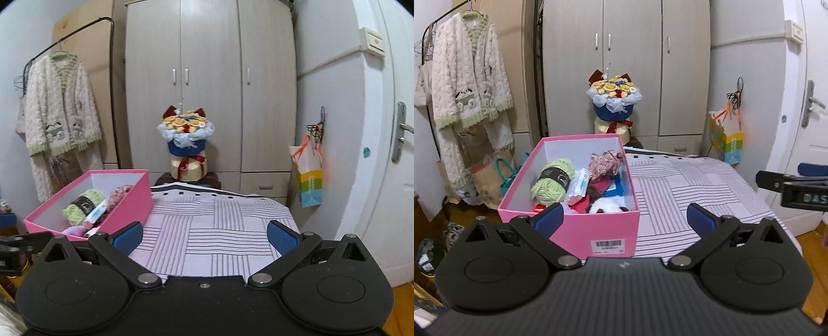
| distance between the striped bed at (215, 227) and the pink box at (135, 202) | 196 millimetres |
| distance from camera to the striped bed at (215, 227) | 452 millimetres |
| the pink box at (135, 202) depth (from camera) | 409 millimetres |
